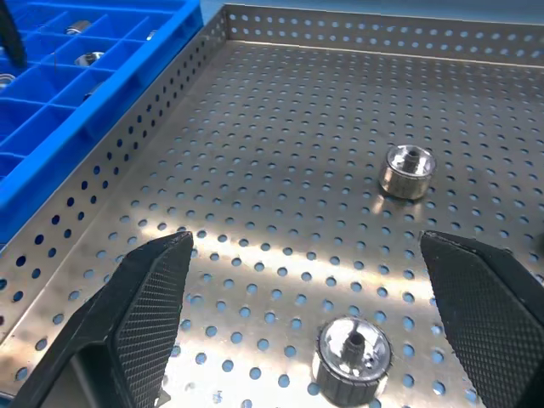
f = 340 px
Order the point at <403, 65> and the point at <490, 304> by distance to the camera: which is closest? The point at <490, 304> is closer to the camera.
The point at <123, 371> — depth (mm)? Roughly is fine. I'd say 61mm.
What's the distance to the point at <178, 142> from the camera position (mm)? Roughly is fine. 325mm.
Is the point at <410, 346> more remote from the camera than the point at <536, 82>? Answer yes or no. No.
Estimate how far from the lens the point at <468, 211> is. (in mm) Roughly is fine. Maybe 257mm.
